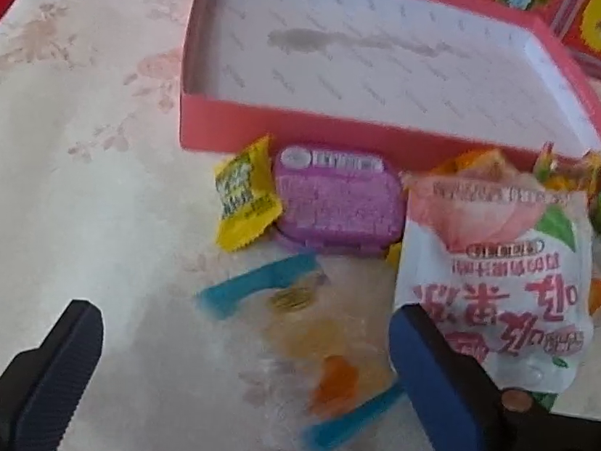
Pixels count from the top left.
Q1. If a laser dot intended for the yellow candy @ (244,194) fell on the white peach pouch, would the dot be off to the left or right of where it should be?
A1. right

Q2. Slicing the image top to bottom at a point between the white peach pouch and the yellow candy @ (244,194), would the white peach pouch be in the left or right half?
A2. right

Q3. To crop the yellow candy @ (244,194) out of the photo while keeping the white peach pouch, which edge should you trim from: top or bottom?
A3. top

